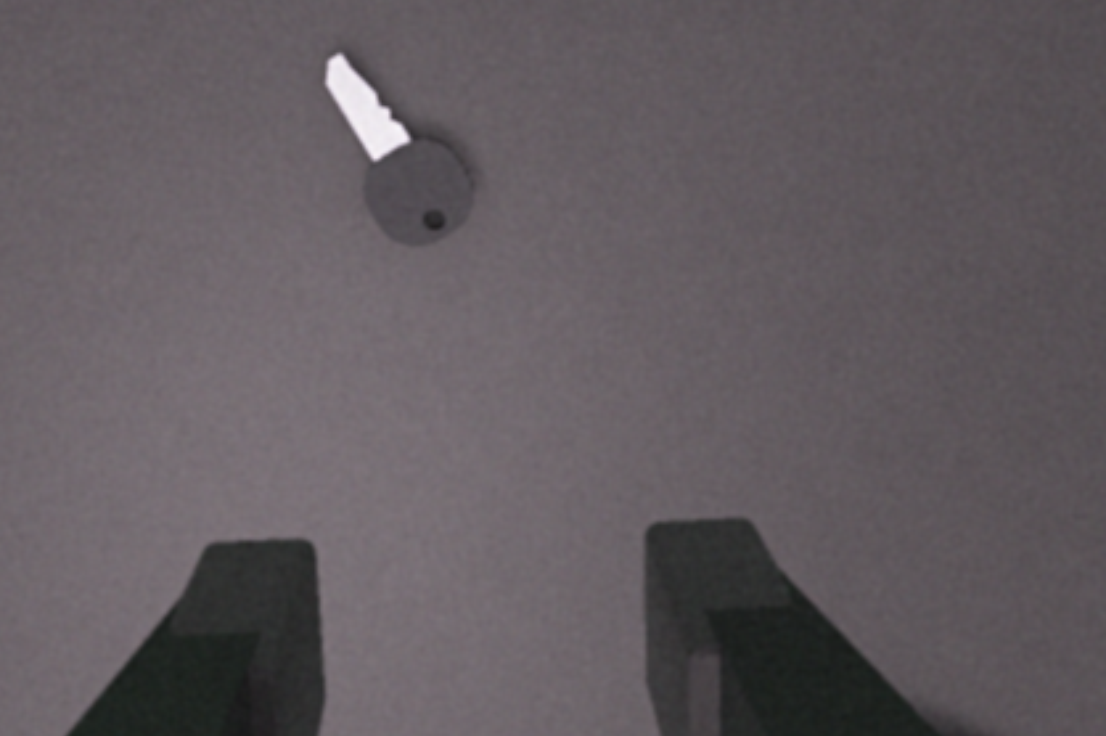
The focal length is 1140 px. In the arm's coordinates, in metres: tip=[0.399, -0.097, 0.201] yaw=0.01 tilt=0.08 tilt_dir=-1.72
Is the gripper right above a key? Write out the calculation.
Key: at (403, 168)
Going straight down, the gripper lands at: (477, 261)
Offset right in the image: about -0.013 m
Offset up in the image: about 0.019 m
Image right, in the arm's axes = (cos(yaw), sin(yaw)) = (cos(0.01), sin(0.01)) = (1.000, 0.010)
Image up, in the arm's axes = (-sin(yaw), cos(yaw)) = (-0.010, 1.000)
Move = offset right * image right + offset up * image up = -0.013 * (1.000, 0.010) + 0.019 * (-0.010, 1.000) = (-0.013, 0.019) m
New position = tip + move = (0.399, -0.097) + (-0.013, 0.019) = (0.386, -0.078) m
Length of the move = sqrt((-0.013)^2 + 0.019^2) = 0.023 m
Lined up (within 0.02 m)? 0.023 >= 0.02, so no
